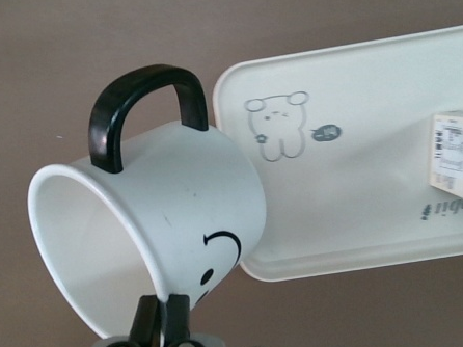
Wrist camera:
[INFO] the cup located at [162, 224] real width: 10.1cm
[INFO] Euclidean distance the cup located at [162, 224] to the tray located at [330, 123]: 28.7cm
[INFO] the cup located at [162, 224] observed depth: 14.3cm
